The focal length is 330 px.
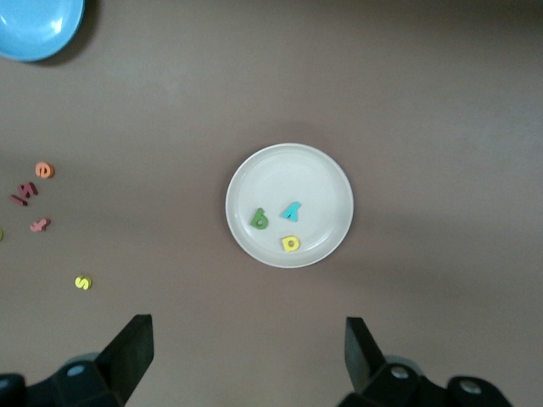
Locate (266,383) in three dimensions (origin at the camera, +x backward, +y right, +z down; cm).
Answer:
(-60.1, -1.3, 33.0)

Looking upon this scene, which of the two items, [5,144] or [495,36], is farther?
[5,144]

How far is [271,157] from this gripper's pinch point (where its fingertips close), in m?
0.373

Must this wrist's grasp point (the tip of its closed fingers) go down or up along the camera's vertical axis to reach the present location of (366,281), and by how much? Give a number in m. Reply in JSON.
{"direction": "down", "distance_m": 0.070}

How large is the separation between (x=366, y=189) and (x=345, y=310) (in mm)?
213

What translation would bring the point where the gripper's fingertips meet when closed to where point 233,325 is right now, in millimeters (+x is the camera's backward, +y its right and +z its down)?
(-420, -60, 155)

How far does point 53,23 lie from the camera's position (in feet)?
1.633

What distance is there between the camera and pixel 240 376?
0.603 meters

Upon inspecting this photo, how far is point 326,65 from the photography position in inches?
19.36

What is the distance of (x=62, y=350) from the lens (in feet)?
2.024

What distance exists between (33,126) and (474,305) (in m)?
0.794

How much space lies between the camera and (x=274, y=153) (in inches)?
20.03

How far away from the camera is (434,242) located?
0.533 metres

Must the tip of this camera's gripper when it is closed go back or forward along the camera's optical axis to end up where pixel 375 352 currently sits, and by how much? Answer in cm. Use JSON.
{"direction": "back", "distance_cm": 4.7}

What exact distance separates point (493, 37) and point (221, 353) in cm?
67.0

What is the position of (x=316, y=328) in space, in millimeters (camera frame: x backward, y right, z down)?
(-574, 74, 217)

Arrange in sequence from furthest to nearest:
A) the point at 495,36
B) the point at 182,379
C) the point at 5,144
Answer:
1. the point at 182,379
2. the point at 5,144
3. the point at 495,36

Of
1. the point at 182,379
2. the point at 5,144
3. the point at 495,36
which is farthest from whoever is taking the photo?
the point at 182,379

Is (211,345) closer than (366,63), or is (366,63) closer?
(366,63)

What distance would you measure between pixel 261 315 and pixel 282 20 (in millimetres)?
479

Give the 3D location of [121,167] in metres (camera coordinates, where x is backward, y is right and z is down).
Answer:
(-0.541, -0.252, -0.062)

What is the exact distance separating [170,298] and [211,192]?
0.207 meters

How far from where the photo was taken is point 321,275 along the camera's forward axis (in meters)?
0.555

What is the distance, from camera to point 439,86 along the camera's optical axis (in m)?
0.488

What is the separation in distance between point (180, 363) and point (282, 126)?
46.7 centimetres

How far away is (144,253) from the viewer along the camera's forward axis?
0.569m

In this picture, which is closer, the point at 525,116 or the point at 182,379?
the point at 525,116
